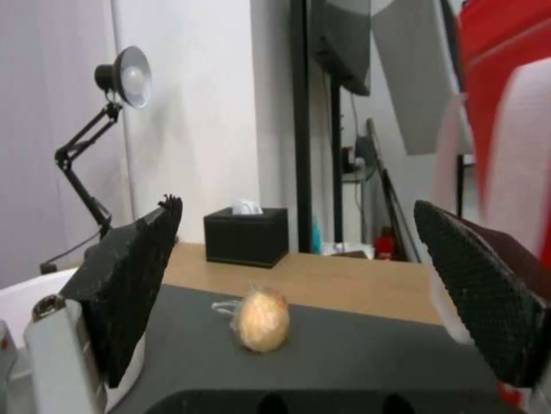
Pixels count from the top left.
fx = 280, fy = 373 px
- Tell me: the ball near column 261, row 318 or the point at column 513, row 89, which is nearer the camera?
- the point at column 513, row 89
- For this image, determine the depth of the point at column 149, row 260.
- 0.094 m
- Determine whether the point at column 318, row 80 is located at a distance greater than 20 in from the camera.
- yes
